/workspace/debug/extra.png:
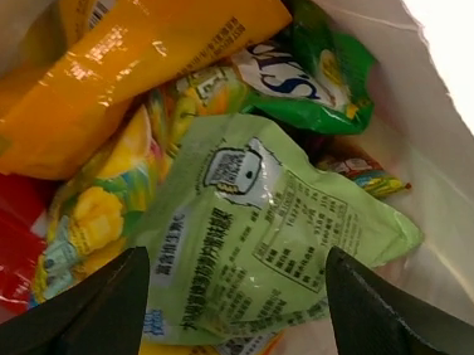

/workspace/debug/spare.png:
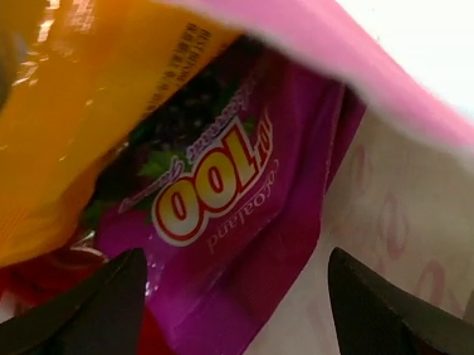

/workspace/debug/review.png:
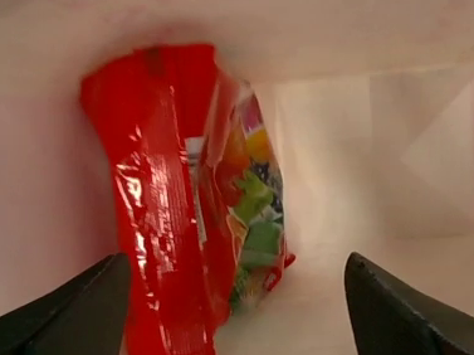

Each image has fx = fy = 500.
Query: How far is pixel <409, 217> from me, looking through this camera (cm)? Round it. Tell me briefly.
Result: Close to 33 centimetres.
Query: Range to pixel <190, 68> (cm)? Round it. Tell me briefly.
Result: Maybe 20 centimetres.
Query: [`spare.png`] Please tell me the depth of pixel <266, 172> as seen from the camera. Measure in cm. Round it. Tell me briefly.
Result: Maybe 19 centimetres.
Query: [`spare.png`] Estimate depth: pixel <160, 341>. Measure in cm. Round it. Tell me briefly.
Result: 19 centimetres from the camera.
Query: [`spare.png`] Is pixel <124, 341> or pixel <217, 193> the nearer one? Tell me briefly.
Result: That would be pixel <124, 341>.
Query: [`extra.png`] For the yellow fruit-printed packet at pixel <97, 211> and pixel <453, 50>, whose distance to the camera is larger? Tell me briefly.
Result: Pixel <453, 50>, I'd say.
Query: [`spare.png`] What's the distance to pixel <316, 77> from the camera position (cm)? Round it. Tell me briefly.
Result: Roughly 19 centimetres.
